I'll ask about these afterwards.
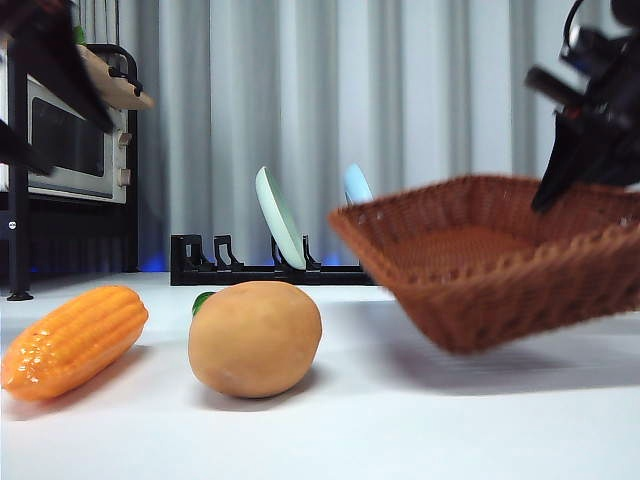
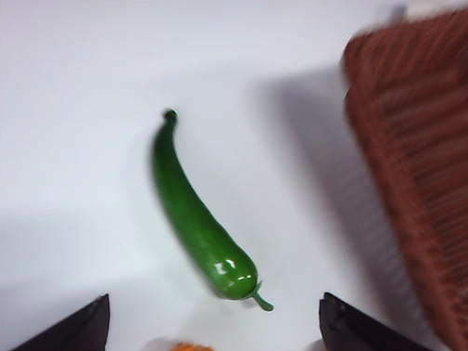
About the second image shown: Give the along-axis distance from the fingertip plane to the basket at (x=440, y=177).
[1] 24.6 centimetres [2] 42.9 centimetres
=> [1] 24.6 centimetres
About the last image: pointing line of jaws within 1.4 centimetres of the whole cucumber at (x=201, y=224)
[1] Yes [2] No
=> [2] No
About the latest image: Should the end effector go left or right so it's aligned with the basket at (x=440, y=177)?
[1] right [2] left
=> [1] right
